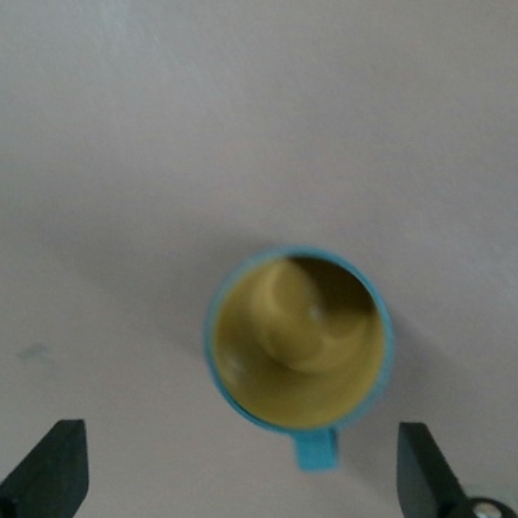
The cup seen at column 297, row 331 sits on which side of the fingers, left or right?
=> Right.
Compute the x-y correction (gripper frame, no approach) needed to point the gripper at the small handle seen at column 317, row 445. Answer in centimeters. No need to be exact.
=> It's 3 cm right and 3 cm down.
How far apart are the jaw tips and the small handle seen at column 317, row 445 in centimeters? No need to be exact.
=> The gap is 9 cm.
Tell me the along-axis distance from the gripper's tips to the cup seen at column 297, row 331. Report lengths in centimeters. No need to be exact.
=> Around 17 cm forward.
